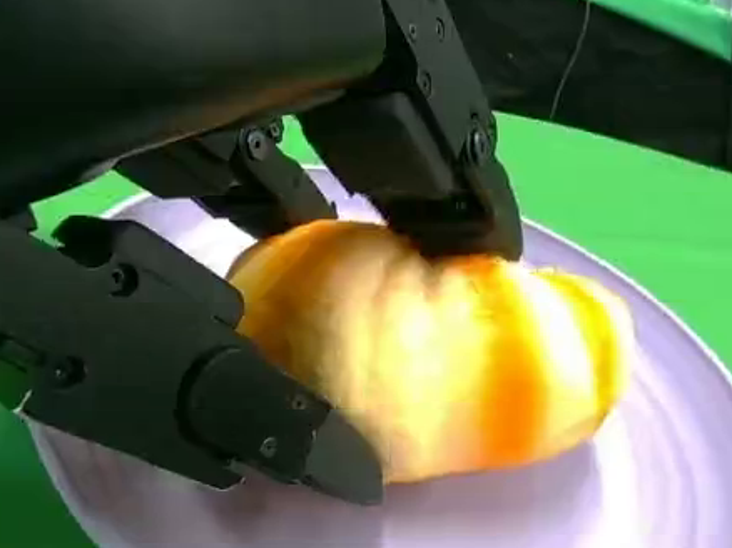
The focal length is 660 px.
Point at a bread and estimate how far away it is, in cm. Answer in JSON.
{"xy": [468, 365], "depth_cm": 13.3}
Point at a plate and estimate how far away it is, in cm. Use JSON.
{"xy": [644, 540], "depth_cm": 16.4}
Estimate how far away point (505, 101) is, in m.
0.807
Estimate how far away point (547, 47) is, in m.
0.768
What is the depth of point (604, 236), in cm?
33.0
